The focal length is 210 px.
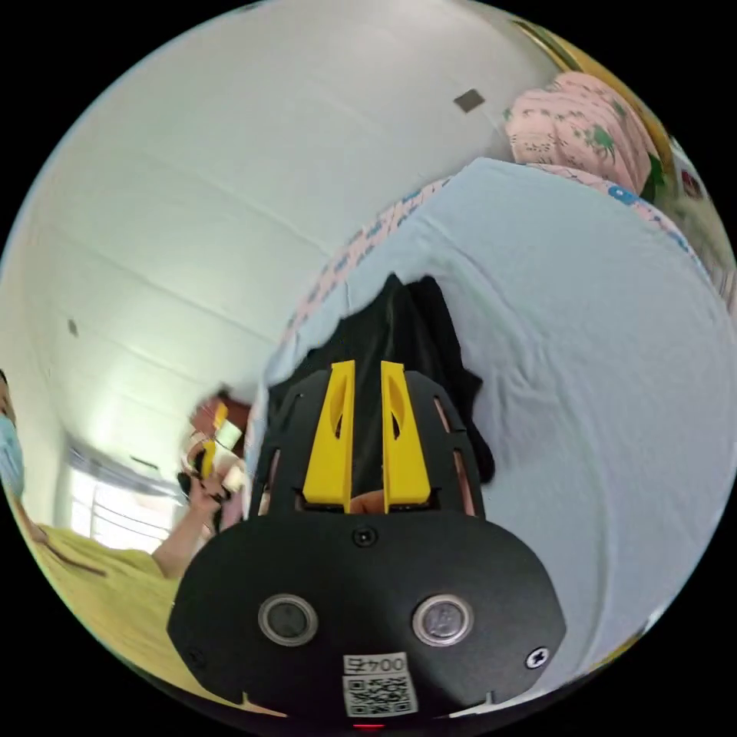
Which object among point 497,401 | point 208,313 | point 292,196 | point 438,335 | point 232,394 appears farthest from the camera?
point 232,394

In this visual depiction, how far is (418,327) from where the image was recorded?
348mm

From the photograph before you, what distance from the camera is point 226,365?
4.387 feet

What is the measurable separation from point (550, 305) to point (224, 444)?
2168 mm

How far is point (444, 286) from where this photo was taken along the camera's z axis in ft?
1.258

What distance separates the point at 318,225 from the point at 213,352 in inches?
42.17

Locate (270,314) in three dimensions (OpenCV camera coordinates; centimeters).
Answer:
(-60.2, -35.6, 118.2)

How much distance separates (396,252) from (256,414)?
0.949m

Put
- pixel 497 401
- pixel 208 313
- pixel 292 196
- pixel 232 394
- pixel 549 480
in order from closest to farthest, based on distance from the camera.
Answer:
pixel 549 480 → pixel 497 401 → pixel 292 196 → pixel 208 313 → pixel 232 394

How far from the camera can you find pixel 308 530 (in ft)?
0.149

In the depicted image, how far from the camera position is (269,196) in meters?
0.733

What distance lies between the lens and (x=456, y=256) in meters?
0.387

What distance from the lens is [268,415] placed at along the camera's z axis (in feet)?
2.365

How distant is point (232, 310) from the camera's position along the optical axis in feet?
3.572

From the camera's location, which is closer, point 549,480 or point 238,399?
point 549,480

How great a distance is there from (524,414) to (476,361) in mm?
104

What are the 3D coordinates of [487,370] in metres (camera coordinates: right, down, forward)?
(0.163, -0.004, 0.270)

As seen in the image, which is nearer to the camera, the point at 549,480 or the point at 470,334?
the point at 549,480

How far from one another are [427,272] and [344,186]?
0.785m

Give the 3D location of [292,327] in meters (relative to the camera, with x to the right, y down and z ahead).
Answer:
(-0.418, -0.245, 1.084)

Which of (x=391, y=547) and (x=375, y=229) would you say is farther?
(x=375, y=229)

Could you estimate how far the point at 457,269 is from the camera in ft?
1.219

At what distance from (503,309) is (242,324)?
1.355 meters
